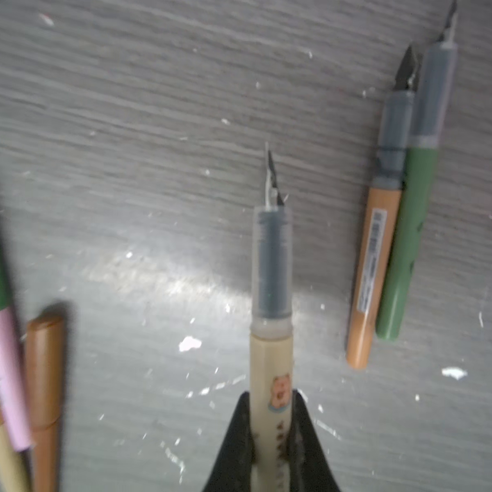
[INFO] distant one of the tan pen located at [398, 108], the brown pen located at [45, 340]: the brown pen
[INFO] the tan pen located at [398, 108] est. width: 1.2 cm
